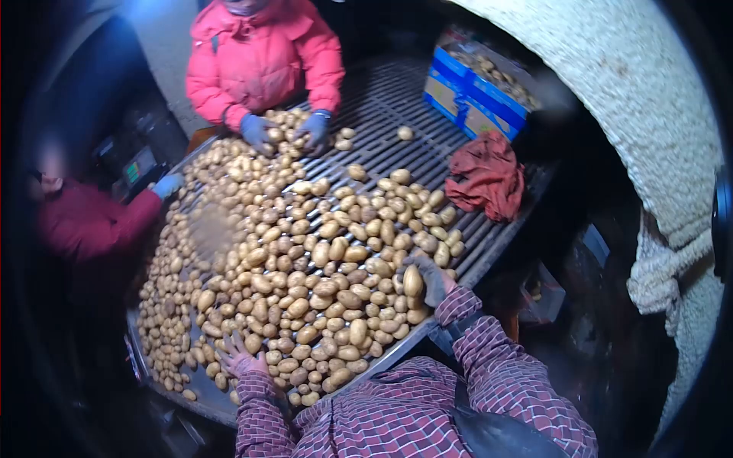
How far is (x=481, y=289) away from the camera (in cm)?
111.0

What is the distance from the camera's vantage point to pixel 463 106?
0.751m

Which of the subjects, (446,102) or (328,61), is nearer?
(328,61)

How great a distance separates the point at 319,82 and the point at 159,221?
0.739 metres

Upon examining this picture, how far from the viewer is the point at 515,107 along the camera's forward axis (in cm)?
57.0

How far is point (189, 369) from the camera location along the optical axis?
45.4 centimetres

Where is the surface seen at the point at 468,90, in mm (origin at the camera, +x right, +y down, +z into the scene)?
(327, -467, 675)

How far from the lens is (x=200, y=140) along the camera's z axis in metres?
1.057

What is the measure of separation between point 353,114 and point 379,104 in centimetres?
13.8

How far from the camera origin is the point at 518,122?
0.599 metres

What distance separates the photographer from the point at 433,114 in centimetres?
88.8

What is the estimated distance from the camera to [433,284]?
461 millimetres

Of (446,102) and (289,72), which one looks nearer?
(289,72)

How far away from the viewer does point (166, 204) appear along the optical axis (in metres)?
0.584

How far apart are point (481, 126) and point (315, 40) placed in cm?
65.6

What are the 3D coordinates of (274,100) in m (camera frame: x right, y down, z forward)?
(-0.371, -0.463, 0.732)

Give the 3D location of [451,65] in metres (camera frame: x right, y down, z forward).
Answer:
(0.271, -0.559, 0.656)

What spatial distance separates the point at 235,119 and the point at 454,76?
0.761 metres

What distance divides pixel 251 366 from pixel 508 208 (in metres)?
0.843

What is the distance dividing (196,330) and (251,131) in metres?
0.659
